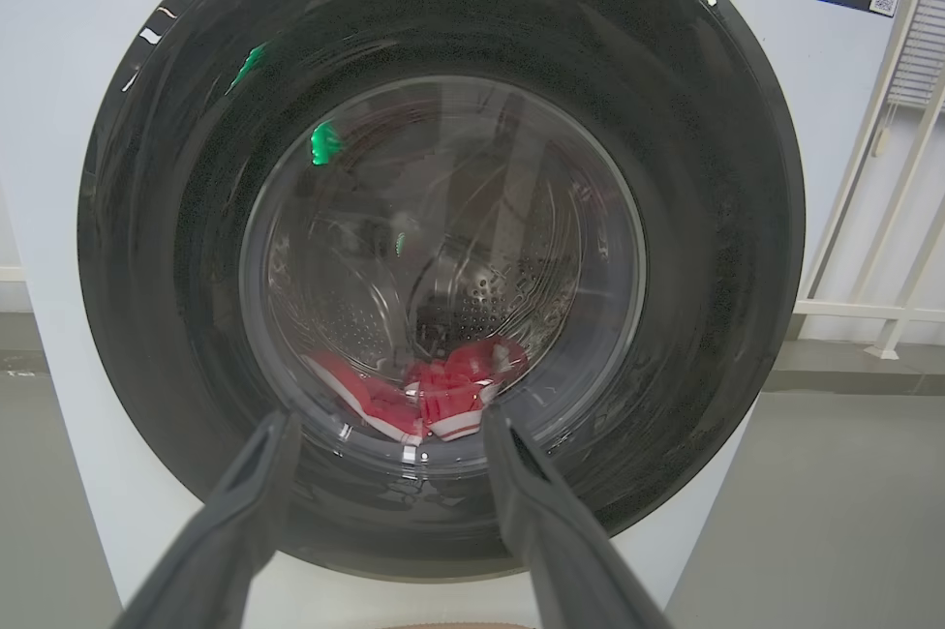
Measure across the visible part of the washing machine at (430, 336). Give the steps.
Physical size ≈ 48.4 cm
Endpoints: (42, 336), (783, 336)
Size in pixels = 783 - 42 = 741 px
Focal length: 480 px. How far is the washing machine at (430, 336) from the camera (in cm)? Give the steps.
Depth = focal length · physical size / size in pixels = 480 · 48.4 / 741 = 31.4 cm
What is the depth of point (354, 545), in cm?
36.9
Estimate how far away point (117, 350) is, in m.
0.28
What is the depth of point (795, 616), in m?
0.61
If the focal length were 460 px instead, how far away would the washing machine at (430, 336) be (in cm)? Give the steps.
Depth = focal length · physical size / size in pixels = 460 · 48.4 / 741 = 30.0 cm
